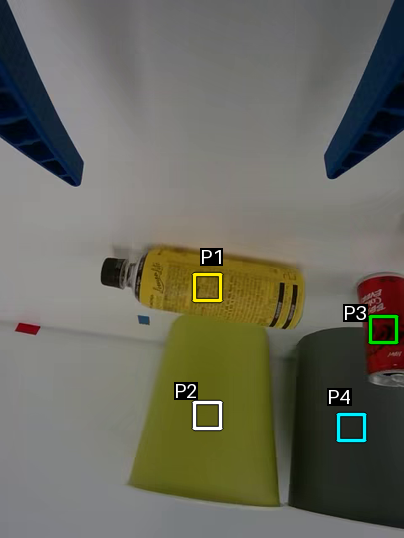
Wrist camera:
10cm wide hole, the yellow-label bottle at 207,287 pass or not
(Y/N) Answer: Y.
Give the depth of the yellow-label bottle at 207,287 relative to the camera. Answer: 31.9cm.
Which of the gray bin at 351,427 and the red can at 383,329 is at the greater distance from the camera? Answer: The gray bin.
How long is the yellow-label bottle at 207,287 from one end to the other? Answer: 20.5cm.
